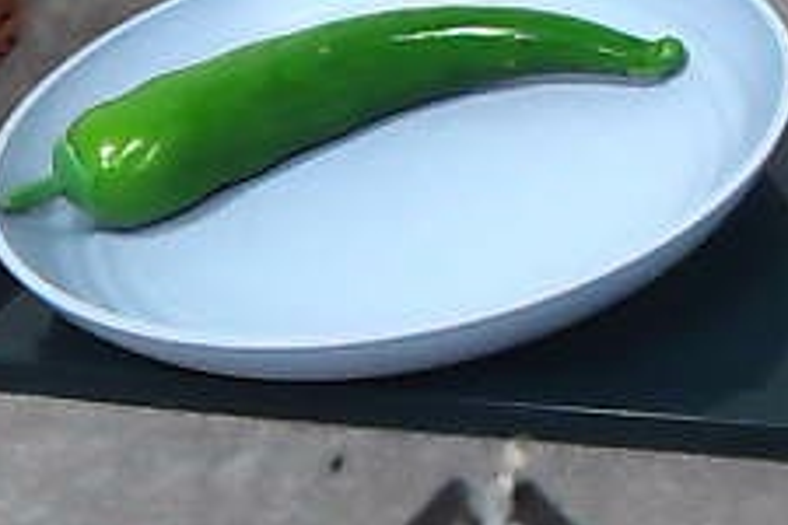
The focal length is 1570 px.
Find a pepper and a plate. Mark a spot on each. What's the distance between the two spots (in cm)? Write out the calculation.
Pepper: at (197, 131), depth: about 38.7 cm
Plate: at (446, 236), depth: about 37.5 cm
Difference in the image plane: about 6.6 cm
Depth difference = 38.7 - 37.5 = 1.2 cm
Distance = sqrt(difference in the image plane^2 + depth difference^2) = sqrt(6.6^2 + 1.2^2) = 6.7 cm
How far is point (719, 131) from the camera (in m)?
0.380
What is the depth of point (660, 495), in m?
0.303
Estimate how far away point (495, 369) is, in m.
0.334
